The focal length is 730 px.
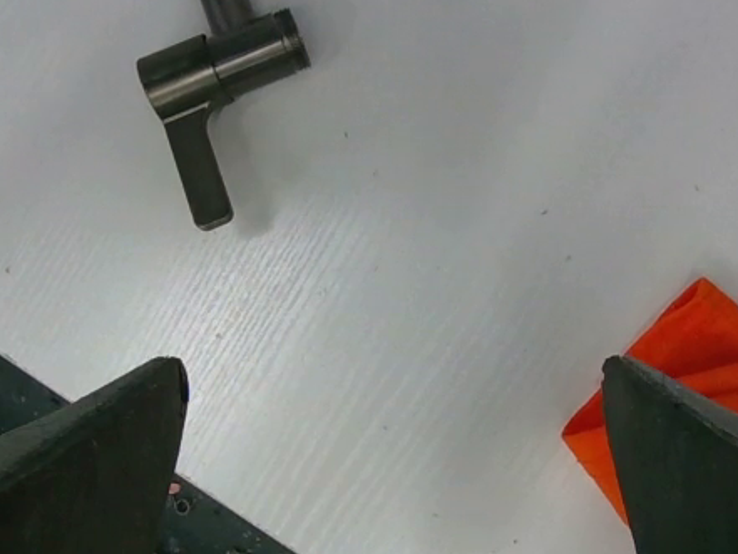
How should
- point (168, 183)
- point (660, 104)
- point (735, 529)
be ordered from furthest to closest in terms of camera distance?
1. point (168, 183)
2. point (660, 104)
3. point (735, 529)

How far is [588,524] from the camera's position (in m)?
0.282

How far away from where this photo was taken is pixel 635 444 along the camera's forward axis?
127 mm

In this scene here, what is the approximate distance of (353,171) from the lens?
0.302 m

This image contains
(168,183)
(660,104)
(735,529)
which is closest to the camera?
(735,529)

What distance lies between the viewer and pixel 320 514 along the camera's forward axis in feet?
0.973

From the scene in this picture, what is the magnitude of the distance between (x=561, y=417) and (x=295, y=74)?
179 millimetres

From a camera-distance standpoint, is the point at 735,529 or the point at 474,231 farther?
the point at 474,231

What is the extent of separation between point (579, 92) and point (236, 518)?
0.741 ft

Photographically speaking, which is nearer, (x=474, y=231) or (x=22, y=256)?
(x=474, y=231)

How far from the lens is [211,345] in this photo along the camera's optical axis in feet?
1.005

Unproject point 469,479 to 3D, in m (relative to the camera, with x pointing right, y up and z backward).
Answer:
(0.041, -0.082, -0.289)

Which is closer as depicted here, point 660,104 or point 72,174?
point 660,104

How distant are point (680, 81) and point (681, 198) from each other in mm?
47

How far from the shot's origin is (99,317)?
1.029 ft

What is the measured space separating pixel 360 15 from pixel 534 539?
0.742 ft

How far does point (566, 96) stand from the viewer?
0.291 metres

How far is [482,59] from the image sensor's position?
11.68 inches

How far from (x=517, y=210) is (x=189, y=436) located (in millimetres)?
166

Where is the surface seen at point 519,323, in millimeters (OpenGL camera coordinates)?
(61, -19, -289)

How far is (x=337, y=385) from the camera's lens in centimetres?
29.8

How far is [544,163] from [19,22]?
23.7 centimetres

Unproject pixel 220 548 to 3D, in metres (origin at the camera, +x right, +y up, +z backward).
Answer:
(-0.062, -0.114, -0.305)
